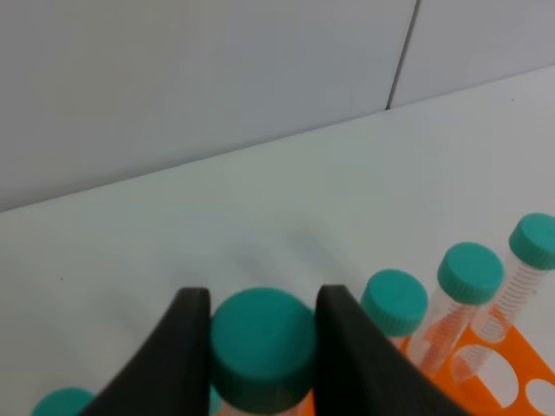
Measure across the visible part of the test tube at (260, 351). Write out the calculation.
Physical span ≈ 1.8 cm
Endpoints: (211, 351), (315, 351)
Span in the image = 315 - 211 = 104 px
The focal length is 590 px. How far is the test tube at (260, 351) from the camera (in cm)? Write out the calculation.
Depth = focal length × physical span / span in the image = 590 × 1.8 / 104 = 10.2 cm
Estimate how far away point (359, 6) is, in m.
0.397
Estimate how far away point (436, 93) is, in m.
0.507
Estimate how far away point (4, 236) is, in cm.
35.8
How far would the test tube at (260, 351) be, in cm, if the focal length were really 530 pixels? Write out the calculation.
Depth = focal length × physical span / span in the image = 530 × 1.8 / 104 = 9.2 cm
